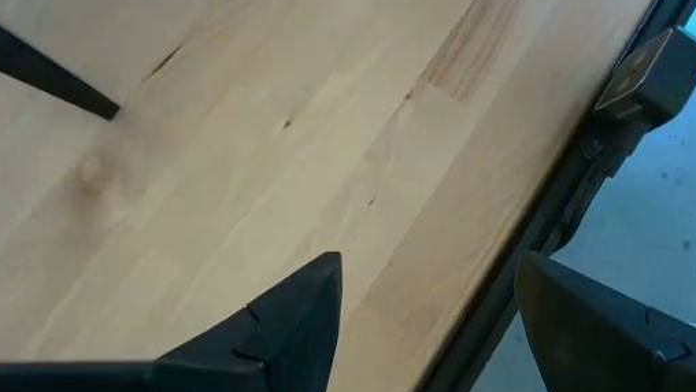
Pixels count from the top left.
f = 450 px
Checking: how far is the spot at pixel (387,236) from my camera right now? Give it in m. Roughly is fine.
0.26 m
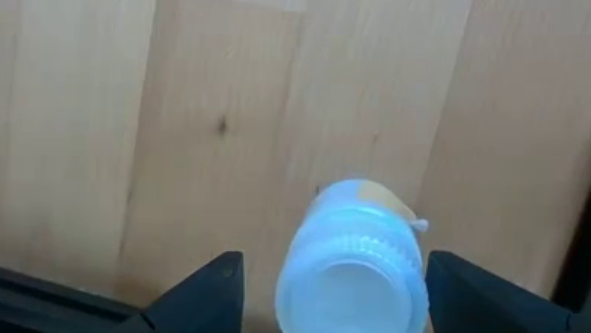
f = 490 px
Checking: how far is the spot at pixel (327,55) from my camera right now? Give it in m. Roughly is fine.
0.15 m
